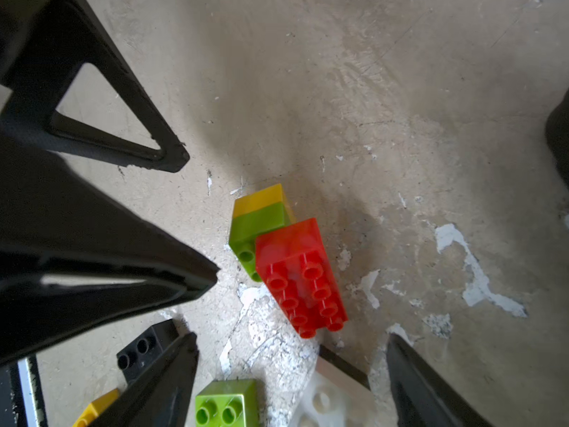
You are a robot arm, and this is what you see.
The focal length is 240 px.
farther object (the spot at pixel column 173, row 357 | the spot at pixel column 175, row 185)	The spot at pixel column 175, row 185
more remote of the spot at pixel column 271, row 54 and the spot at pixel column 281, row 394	The spot at pixel column 271, row 54
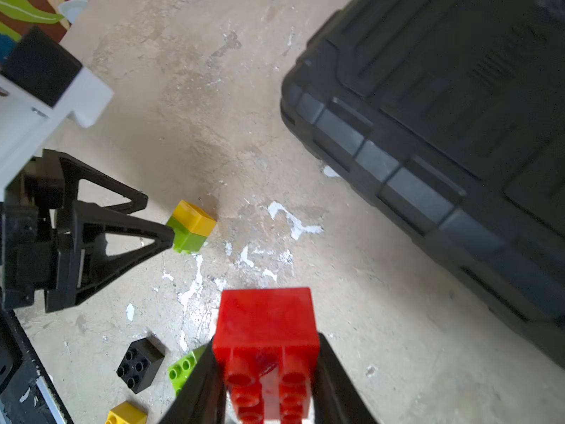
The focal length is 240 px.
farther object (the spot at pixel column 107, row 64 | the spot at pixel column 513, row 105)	The spot at pixel column 107, row 64
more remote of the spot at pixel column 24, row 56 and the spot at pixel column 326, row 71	The spot at pixel column 326, row 71
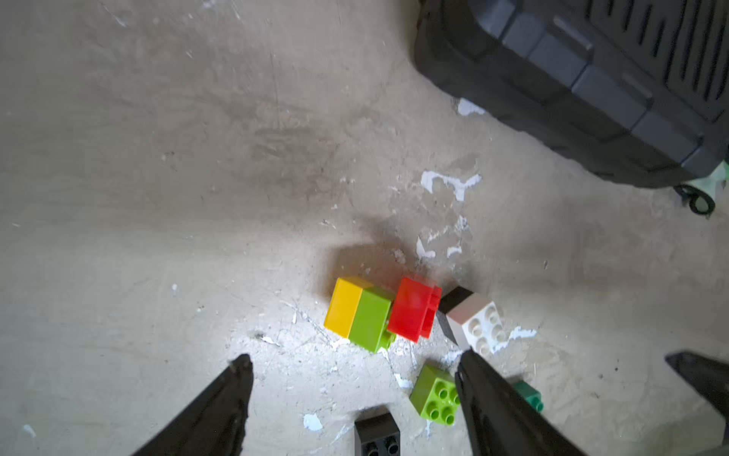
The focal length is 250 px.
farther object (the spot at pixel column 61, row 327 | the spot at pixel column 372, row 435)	The spot at pixel column 372, row 435
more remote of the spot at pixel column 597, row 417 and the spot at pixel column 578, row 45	The spot at pixel column 597, row 417
